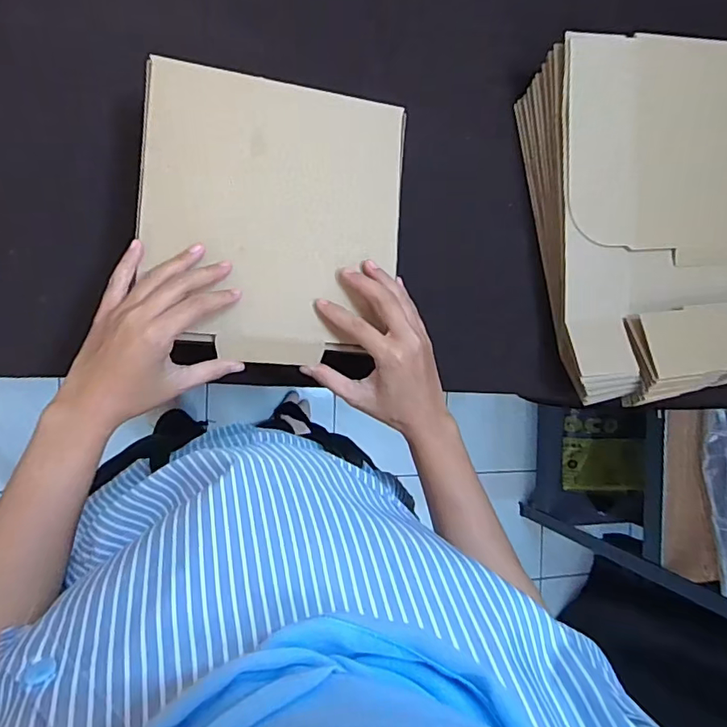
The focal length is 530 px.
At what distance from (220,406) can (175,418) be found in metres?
0.102

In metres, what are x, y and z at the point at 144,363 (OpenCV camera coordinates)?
(-0.146, 0.000, 0.351)

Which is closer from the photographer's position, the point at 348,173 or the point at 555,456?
the point at 348,173

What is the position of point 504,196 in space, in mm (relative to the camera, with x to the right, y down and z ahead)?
(153, -181, 568)

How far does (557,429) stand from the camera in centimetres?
135.6

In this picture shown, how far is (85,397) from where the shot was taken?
345 millimetres

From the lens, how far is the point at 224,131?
41.4 cm

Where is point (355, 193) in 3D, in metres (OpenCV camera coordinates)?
(-0.006, -0.141, 0.438)

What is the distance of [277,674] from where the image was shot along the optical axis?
0.599 feet

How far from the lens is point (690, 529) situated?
100.7cm

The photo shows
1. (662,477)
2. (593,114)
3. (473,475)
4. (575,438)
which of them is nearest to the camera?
(473,475)

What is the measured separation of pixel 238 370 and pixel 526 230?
1.155ft

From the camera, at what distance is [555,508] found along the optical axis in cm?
136.5

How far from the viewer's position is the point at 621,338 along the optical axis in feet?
1.793

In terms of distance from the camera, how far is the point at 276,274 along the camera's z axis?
0.418 metres

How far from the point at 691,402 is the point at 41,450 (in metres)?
0.795

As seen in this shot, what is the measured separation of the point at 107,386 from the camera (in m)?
0.348

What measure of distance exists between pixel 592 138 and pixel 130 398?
1.585ft

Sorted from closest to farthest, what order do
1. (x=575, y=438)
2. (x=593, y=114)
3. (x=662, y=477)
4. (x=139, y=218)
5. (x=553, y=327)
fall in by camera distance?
(x=139, y=218)
(x=593, y=114)
(x=553, y=327)
(x=662, y=477)
(x=575, y=438)

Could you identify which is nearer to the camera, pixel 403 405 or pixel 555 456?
pixel 403 405

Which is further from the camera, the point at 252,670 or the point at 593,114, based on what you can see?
the point at 593,114

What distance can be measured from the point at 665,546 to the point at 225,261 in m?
1.014

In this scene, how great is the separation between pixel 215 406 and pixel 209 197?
86.8cm
